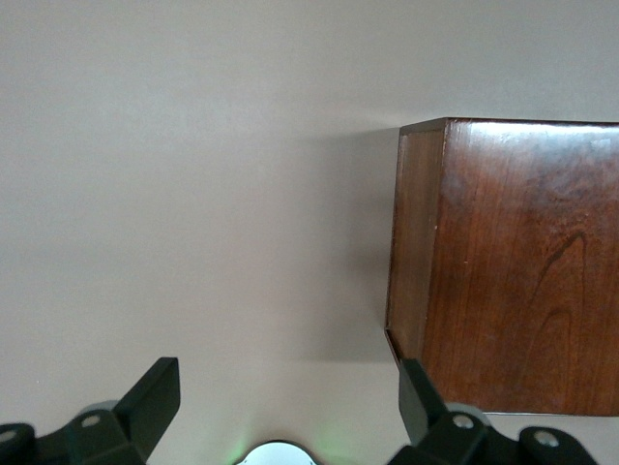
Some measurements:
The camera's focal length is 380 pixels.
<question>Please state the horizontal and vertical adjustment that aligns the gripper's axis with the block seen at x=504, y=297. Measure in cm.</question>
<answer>22.6 right, 2.9 down</answer>
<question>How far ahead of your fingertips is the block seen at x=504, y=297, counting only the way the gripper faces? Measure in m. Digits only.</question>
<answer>0.254</answer>
